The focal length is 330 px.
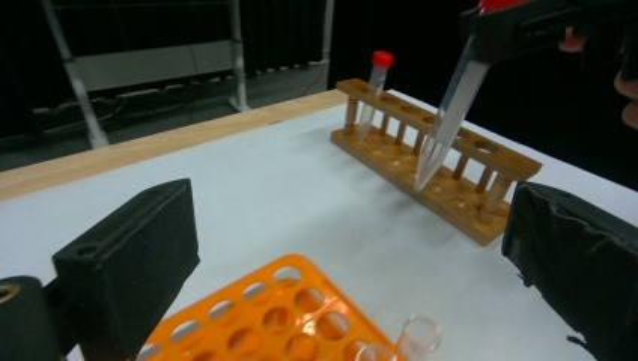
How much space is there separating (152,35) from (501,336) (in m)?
2.04

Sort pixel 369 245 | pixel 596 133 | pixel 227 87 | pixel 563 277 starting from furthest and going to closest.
pixel 227 87
pixel 596 133
pixel 369 245
pixel 563 277

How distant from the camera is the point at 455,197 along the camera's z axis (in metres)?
0.35

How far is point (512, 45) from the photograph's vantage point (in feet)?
0.53

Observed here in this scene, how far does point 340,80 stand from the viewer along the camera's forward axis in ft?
5.25

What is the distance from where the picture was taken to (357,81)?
1.368 ft

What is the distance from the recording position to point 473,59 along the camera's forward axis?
0.558ft

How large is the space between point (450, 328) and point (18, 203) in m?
0.41

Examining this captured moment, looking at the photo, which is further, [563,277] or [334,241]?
[334,241]

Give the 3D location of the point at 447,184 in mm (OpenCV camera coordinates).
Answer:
(146, 3, 371)

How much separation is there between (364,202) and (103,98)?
2103 millimetres

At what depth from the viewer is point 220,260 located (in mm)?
282

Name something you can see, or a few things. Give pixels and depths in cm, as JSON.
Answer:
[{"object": "wooden rack", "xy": [449, 173], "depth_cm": 38.8}, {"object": "orange rack", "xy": [256, 316], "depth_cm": 19.1}, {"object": "held tube", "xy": [446, 125], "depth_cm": 19.0}]

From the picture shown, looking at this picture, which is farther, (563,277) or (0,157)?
(0,157)

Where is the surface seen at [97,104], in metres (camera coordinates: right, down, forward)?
(-1.277, -0.442, 1.864)

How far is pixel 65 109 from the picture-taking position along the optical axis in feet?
6.02

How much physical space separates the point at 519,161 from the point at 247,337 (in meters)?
0.26

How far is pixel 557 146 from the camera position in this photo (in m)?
0.84
